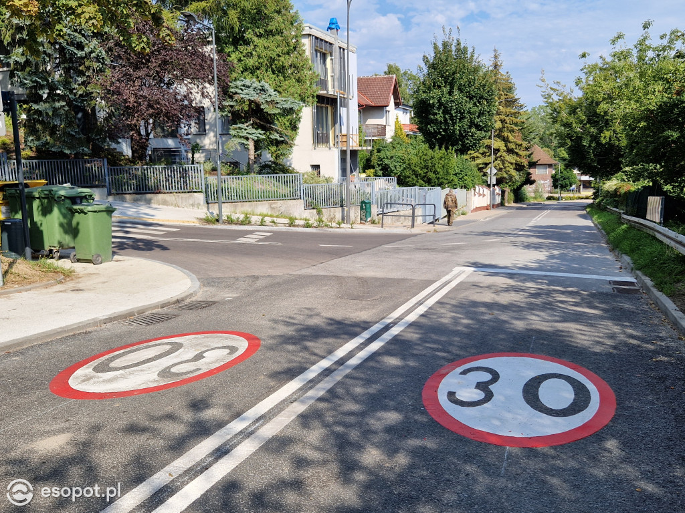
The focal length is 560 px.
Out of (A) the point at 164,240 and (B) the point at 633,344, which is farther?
(A) the point at 164,240

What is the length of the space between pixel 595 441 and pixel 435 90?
142 feet

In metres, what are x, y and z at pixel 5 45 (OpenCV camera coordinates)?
(-14.82, -9.30, 24.53)

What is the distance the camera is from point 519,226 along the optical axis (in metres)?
25.8

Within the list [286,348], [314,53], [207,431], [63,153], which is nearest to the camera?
[207,431]

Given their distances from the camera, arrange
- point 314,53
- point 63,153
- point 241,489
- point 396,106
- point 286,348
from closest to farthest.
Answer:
point 241,489 < point 286,348 < point 63,153 < point 314,53 < point 396,106

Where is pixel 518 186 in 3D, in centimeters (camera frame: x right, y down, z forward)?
(2369, -943, 7538)

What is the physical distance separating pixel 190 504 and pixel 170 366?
2.73 metres

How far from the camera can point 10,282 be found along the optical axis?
9.68 meters

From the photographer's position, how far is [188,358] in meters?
6.11

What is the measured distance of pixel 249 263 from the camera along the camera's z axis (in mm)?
13117

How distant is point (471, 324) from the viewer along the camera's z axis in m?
7.32

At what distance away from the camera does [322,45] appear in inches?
1526

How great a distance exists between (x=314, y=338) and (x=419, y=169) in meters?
31.5

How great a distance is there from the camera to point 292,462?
3.78m

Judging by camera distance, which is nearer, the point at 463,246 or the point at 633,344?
the point at 633,344

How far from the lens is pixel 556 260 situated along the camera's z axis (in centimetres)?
1312

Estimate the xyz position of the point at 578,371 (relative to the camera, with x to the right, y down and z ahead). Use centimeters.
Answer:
(231, 113, 546)

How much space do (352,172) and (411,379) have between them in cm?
4234

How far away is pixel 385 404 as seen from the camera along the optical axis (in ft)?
15.5

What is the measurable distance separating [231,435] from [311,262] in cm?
922

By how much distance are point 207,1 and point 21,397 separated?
97.1 ft

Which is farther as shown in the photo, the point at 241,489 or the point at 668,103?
the point at 668,103
